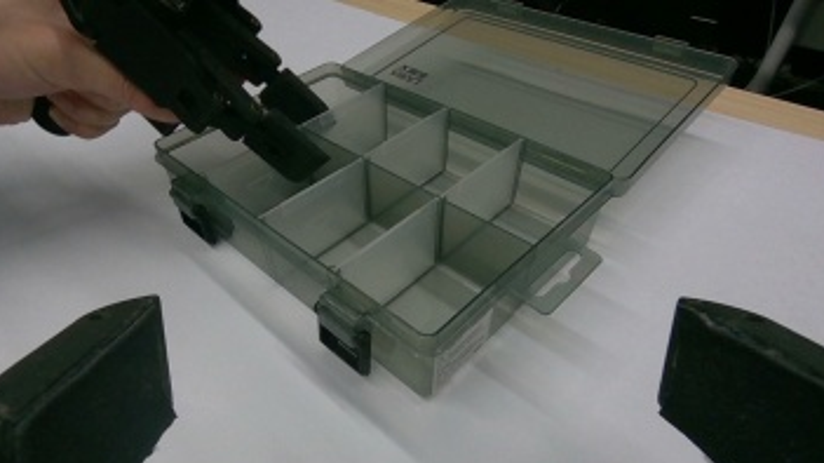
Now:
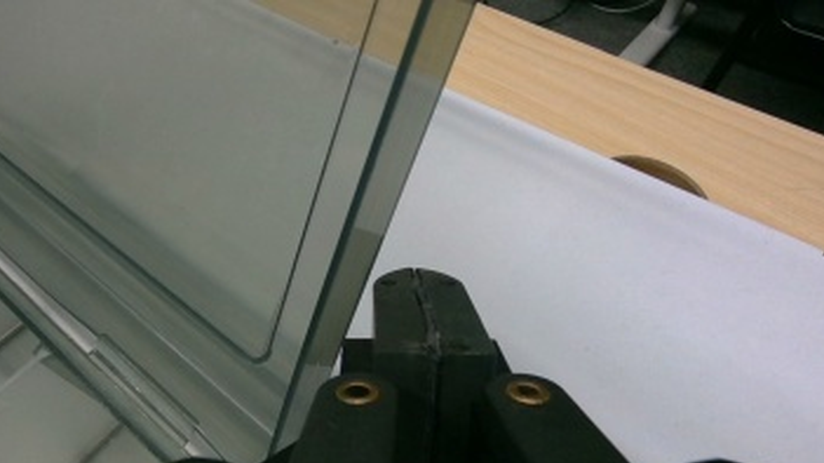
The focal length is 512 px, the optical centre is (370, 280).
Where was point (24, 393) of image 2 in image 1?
[508, 155]
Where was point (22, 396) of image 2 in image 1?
[508, 155]
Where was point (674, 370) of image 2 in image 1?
[793, 199]
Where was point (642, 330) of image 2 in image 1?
[772, 185]
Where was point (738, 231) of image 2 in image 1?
out of view
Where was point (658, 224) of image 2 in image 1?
[775, 146]
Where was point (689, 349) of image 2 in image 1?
[800, 192]
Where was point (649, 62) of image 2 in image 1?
hidden
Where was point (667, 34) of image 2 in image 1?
hidden
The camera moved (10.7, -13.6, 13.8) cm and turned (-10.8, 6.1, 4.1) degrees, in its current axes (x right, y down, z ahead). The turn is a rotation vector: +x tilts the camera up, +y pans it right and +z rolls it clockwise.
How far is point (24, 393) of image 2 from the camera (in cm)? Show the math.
Same point in image 1: (508, 155)
Lens distortion: small
Without the rotation = (508, 155) rotated by (10.8, -6.1, -4.1) degrees = (445, 42)
Parallax in x = 445 − 24 = 421 px
Pixels from centre = 445 − 370 = 75 px
Depth = (focal length × move right − pixels from centre × move ahead) / parallax = (512 × 10.7 − 75 × 13.8) / 421 = (5478.4 − 1035) / 421 = 4443.4 / 421 = 10.6 cm
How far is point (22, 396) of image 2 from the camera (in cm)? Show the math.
Same point in image 1: (508, 155)
Lens distortion: small
Without the rotation = (508, 155) rotated by (10.8, -6.1, -4.1) degrees = (445, 42)
Parallax in x = 445 − 22 = 423 px
Pixels from centre = 445 − 370 = 75 px
Depth = (focal length × move right − pixels from centre × move ahead) / parallax = (512 × 10.7 − 75 × 13.8) / 423 = (5478.4 − 1035) / 423 = 4443.4 / 423 = 10.5 cm
